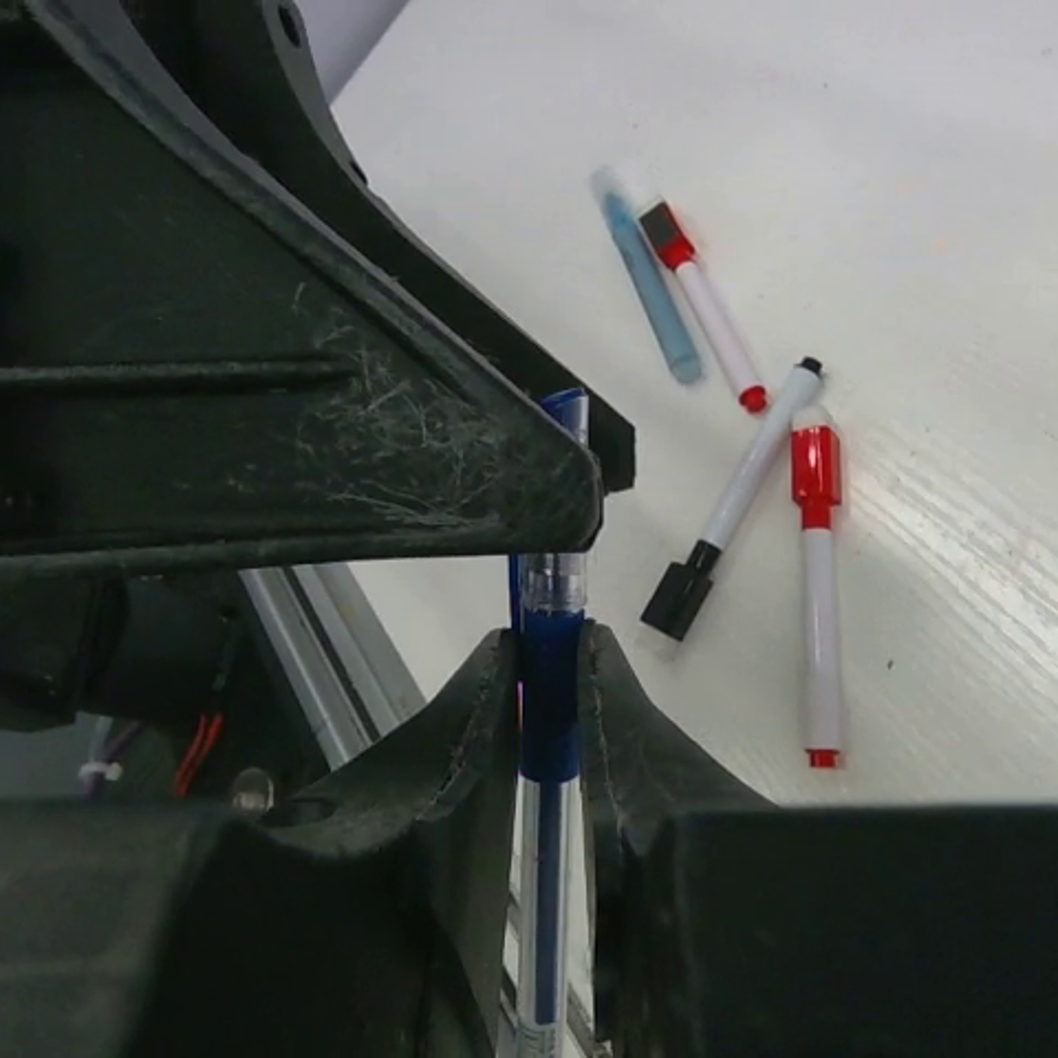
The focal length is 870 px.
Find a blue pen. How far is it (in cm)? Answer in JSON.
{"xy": [673, 336], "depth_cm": 32.1}
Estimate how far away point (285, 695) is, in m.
0.384
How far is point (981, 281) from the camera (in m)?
0.271
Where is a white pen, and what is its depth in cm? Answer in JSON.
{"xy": [814, 439], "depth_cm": 27.2}
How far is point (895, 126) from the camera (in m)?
0.308
